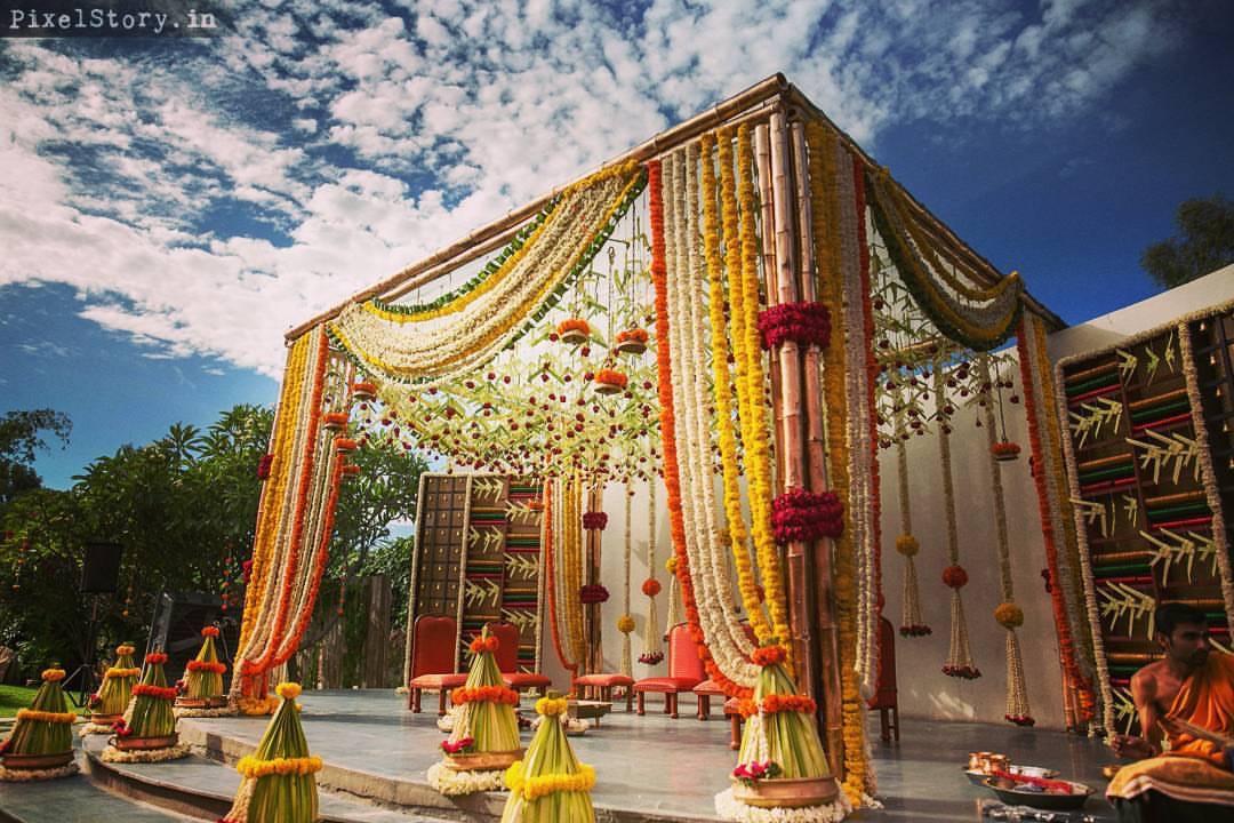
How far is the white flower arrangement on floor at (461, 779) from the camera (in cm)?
373.0
